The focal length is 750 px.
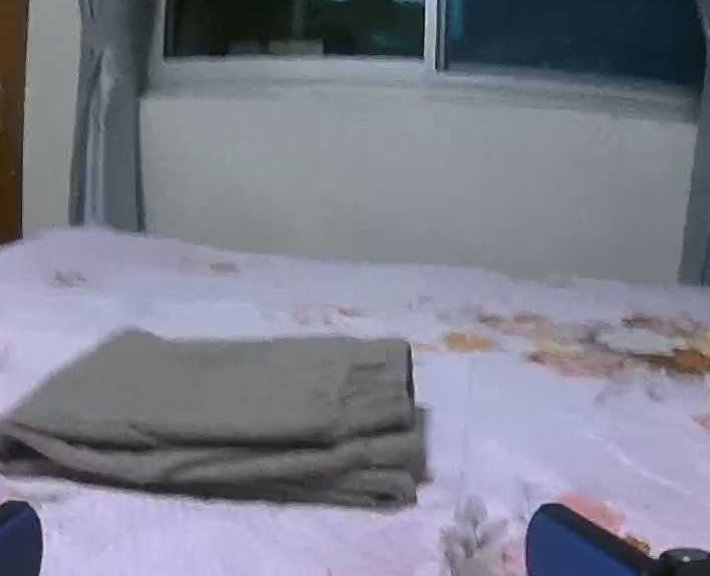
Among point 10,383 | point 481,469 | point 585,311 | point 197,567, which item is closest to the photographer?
point 197,567

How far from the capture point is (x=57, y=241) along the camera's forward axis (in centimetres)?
144.8

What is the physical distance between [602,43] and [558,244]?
1.868ft

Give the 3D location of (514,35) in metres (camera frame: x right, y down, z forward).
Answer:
(0.440, -0.688, 1.924)

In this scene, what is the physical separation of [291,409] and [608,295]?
2.959 feet

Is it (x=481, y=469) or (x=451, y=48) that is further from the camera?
(x=451, y=48)

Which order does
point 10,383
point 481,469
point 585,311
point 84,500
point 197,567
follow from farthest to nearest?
1. point 585,311
2. point 10,383
3. point 481,469
4. point 84,500
5. point 197,567

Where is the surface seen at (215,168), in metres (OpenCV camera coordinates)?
(-0.384, -0.336, 2.032)

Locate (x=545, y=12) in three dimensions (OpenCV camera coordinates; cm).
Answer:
(52.7, -75.4, 190.0)

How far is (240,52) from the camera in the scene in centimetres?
205.2

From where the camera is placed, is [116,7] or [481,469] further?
[116,7]

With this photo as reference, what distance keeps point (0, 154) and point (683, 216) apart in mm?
2000

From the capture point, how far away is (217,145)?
202.7cm

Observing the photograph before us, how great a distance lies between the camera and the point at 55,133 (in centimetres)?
207.5

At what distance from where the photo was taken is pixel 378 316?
97.6cm

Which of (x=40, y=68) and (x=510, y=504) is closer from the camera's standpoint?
(x=510, y=504)

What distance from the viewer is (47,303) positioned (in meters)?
0.99

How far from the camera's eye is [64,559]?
1.180 feet

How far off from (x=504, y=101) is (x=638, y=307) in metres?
0.91

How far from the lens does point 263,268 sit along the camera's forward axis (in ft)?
4.53

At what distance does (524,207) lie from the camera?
1907 mm

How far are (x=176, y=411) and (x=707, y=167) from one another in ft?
5.54

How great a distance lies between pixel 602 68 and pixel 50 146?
159.6cm
